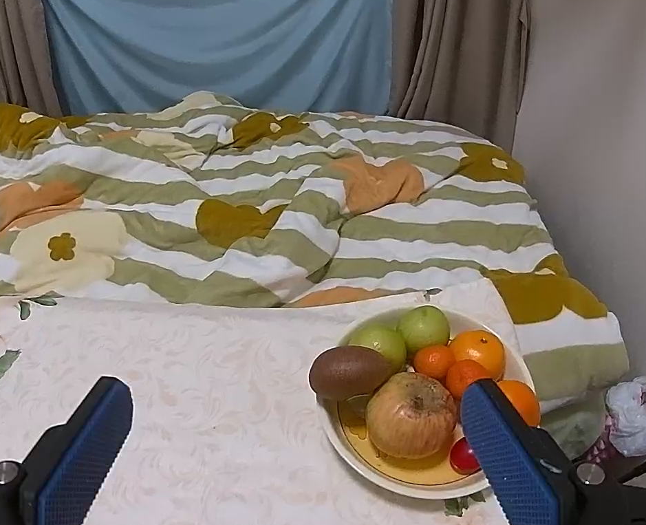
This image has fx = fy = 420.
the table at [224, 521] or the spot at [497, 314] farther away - The spot at [497, 314]
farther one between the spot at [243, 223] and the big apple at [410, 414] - The spot at [243, 223]
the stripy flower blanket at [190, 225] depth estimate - 81 centimeters
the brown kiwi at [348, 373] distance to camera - 31 centimeters
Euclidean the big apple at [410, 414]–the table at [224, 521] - 17 centimeters
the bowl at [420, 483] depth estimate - 30 centimeters
